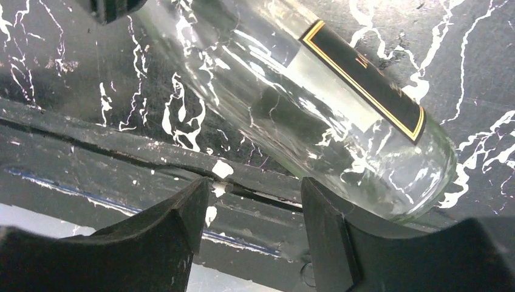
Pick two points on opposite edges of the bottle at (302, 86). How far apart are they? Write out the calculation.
Actual span ≈ 10.7 cm
Edges: (257, 144), (341, 38)
Apparent span = √((341 - 257)² + (144 - 38)²) = 135 px
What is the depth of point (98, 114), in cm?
25.7
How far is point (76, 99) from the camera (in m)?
0.254
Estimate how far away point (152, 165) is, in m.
0.275
